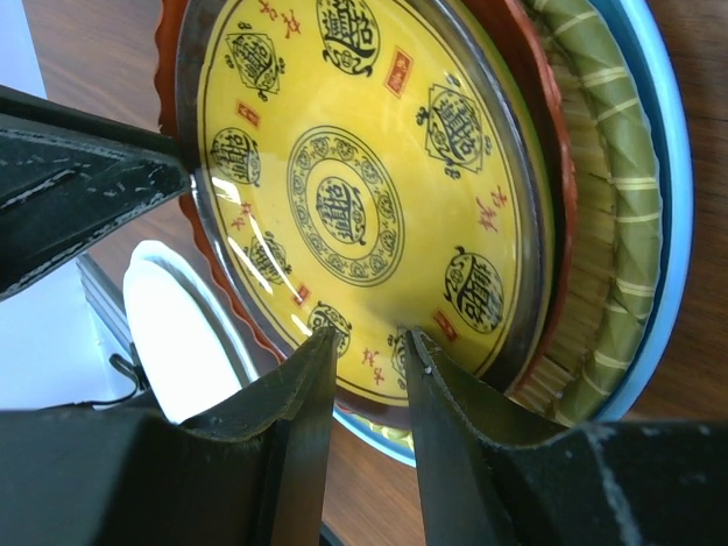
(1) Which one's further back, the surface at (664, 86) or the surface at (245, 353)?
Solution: the surface at (245, 353)
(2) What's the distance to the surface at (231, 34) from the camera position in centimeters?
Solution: about 14.9 centimeters
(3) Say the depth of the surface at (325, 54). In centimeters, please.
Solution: about 13.2 centimeters
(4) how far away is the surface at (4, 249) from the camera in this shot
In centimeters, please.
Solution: about 15.3 centimeters
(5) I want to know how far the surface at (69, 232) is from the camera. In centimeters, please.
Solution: about 16.1 centimeters
